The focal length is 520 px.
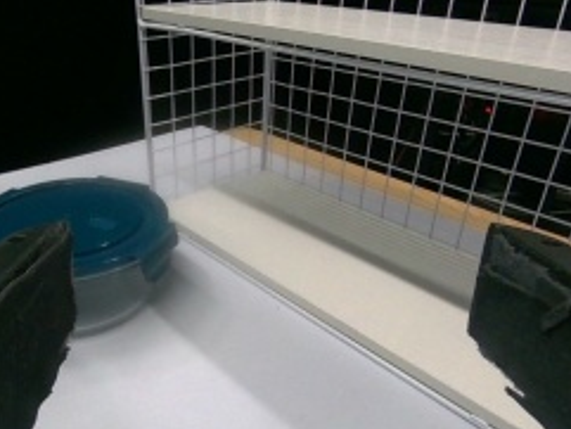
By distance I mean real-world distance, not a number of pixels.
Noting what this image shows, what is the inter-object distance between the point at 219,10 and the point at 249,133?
1.052 ft

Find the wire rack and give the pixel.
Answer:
[477,122]

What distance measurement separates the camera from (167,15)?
401 millimetres

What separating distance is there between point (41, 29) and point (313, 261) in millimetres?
803

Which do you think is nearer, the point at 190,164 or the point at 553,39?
the point at 553,39

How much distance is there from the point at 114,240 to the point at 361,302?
0.18 meters

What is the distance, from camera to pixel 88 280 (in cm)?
31.5

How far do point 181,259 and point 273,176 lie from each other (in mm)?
180

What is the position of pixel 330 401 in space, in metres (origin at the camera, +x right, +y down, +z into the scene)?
(0.027, 0.114, 0.317)

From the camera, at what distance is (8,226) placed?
0.37 metres

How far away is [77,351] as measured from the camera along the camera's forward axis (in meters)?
0.33

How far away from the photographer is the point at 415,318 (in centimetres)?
37.5

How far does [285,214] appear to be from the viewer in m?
0.51

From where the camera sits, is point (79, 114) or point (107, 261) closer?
point (107, 261)

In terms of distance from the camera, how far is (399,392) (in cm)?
33.0

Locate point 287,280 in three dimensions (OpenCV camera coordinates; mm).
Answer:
(1, 52, 408)

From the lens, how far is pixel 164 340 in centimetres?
35.3

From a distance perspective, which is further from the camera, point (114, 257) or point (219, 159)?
point (219, 159)
